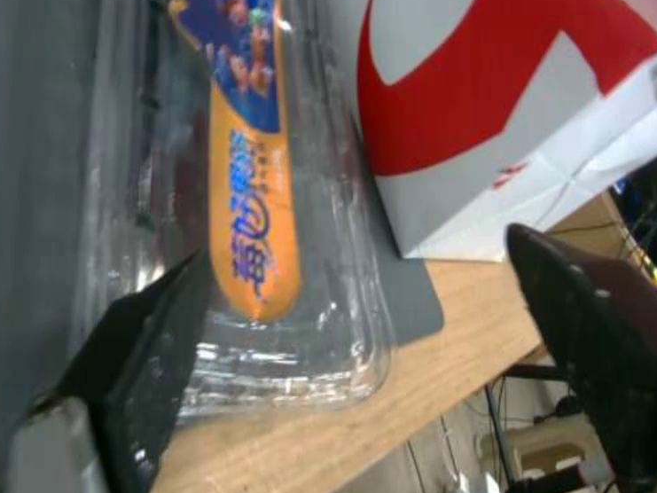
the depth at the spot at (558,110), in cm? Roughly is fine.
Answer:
roughly 21 cm
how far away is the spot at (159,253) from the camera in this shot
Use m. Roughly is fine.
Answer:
roughly 0.14 m
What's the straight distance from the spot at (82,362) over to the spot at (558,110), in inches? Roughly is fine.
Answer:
roughly 9 in
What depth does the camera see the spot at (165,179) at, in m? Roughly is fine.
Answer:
roughly 0.15 m
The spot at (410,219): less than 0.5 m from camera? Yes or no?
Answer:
yes
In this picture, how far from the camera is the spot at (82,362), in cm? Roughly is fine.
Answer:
roughly 8 cm
